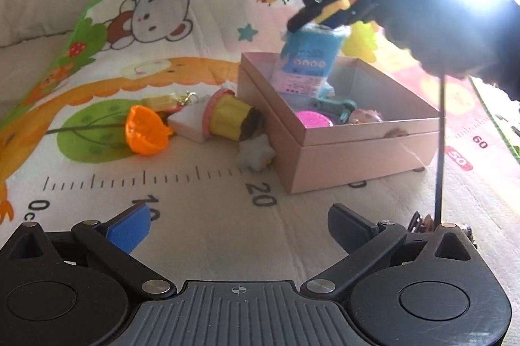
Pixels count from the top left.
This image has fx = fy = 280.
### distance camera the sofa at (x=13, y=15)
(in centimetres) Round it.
~91 centimetres

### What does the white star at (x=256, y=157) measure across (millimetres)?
~38 millimetres

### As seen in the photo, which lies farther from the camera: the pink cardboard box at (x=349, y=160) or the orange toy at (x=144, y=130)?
The orange toy

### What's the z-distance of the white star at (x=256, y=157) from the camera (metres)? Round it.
~0.26 metres

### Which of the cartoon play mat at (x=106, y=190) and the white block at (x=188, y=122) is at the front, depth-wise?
The cartoon play mat

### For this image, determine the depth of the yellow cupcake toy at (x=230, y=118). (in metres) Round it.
~0.28 metres

